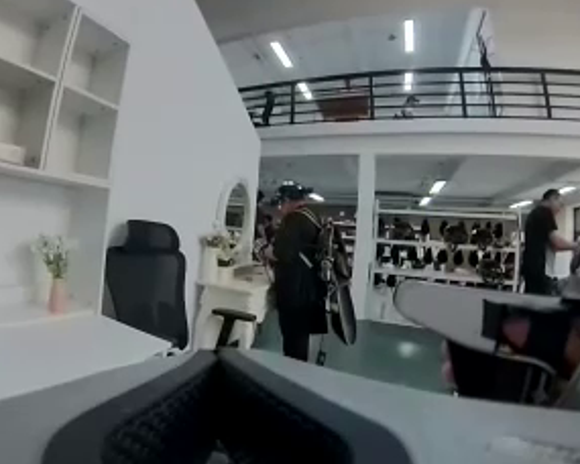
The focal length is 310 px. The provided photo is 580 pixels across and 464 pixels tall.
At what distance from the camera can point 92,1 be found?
38.46 inches

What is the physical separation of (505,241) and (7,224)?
18.341ft

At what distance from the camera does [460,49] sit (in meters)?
4.90

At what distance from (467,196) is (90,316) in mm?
6375

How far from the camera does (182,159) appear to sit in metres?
1.82

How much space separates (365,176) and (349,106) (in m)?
1.21

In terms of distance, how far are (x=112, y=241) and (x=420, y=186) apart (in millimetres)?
5642

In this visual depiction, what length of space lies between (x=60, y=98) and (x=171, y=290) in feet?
3.73

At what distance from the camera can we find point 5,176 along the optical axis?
2.626 feet

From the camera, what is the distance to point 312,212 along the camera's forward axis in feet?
7.30

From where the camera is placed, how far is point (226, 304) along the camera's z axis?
6.843 ft

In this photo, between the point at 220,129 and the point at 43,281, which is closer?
the point at 43,281

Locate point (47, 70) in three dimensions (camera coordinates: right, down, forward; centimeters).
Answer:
(-82.0, -55.9, 75.7)

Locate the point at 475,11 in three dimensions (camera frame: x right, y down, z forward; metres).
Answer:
(3.393, -3.635, 4.310)

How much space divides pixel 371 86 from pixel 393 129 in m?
0.87

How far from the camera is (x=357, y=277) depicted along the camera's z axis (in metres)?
4.47

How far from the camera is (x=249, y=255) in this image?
2775 millimetres

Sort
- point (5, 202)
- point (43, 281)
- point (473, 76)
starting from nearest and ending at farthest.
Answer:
1. point (5, 202)
2. point (43, 281)
3. point (473, 76)

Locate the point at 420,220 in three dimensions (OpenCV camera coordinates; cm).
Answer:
(202.3, -14.9, 474.8)

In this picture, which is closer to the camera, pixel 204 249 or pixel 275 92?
pixel 204 249

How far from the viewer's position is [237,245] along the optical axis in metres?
2.66

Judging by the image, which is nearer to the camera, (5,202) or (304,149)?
(5,202)

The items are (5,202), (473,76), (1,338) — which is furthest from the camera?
(473,76)
